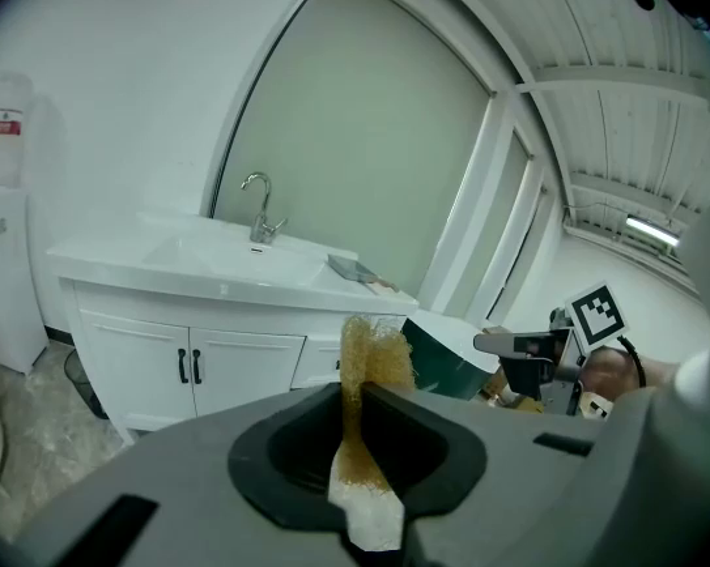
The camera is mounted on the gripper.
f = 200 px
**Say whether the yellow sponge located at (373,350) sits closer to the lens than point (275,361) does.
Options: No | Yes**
Yes

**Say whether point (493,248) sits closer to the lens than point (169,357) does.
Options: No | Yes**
No

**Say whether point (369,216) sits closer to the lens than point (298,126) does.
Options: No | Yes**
No

